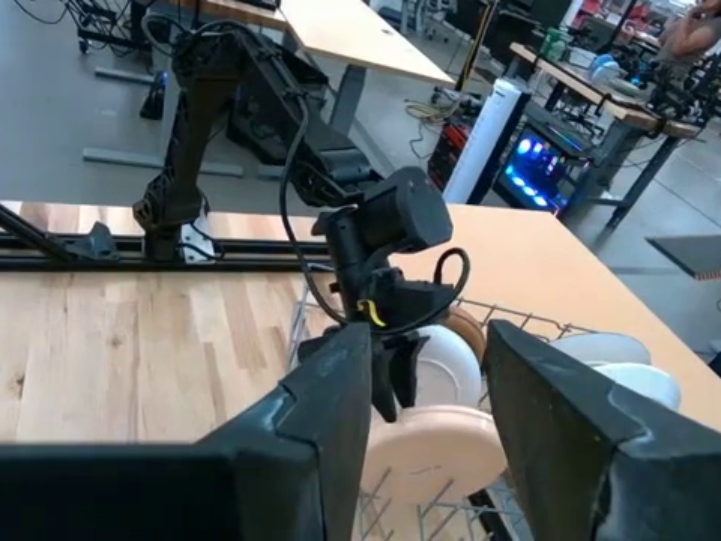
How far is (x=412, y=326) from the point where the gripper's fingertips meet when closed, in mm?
353

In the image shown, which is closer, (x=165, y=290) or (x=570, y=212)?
(x=165, y=290)

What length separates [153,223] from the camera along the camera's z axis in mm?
789

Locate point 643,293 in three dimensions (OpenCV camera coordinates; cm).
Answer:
(167.4, 13.7, 279.4)

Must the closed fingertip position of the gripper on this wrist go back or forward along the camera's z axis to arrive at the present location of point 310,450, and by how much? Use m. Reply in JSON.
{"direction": "back", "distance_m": 0.048}

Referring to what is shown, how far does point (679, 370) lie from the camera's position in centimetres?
107.2

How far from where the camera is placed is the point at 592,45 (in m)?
3.331

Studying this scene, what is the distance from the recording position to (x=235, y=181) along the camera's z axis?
2.617 meters

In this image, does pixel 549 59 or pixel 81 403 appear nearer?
pixel 81 403

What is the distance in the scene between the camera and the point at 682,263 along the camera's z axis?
10.507 feet

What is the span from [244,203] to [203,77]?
1.914 m

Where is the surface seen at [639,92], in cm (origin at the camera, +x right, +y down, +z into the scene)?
(182.3, -116.4, 307.5)

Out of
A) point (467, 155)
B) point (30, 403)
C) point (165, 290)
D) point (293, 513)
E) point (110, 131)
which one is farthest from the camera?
point (110, 131)

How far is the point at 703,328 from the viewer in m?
2.678

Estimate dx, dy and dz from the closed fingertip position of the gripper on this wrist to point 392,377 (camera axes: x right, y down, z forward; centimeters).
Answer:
(1.9, 9.3, 39.1)

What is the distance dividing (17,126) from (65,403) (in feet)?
7.502

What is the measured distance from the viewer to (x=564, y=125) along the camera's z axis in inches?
122.33

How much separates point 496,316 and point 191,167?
655mm

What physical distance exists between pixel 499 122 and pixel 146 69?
243.4 centimetres

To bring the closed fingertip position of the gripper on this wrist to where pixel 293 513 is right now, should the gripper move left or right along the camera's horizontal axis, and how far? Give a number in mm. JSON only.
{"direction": "left", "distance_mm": 22}

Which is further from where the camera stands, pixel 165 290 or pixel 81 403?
pixel 165 290

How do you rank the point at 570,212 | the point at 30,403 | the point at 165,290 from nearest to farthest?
the point at 30,403
the point at 165,290
the point at 570,212

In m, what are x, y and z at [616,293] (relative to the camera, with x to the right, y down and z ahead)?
(0.679, 0.061, 1.258)

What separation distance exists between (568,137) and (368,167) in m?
2.887

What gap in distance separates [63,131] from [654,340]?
265.8 centimetres

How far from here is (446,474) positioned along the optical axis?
509 mm

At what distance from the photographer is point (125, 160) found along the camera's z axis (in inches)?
92.74
